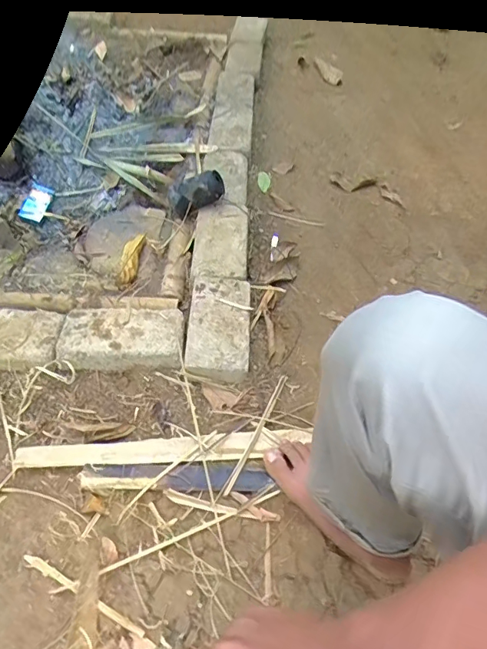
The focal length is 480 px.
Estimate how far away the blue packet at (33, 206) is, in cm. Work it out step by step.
Edges: (44, 186), (27, 221)
Physical size ≈ 9.5 cm
Size in pixels = √((44 − 27)² + (221 − 186)²) = 39 px
Distance = focal length × physical size / size in pixels = 480 × 9.5 / 39 = 116.9 cm
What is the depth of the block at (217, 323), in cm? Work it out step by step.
Edges: (222, 278), (215, 381)
Physical size ≈ 18.8 cm
Size in pixels = √((222 − 215)² + (381 − 278)²) = 103 px
Distance = focal length × physical size / size in pixels = 480 × 18.8 / 103 = 87.6 cm
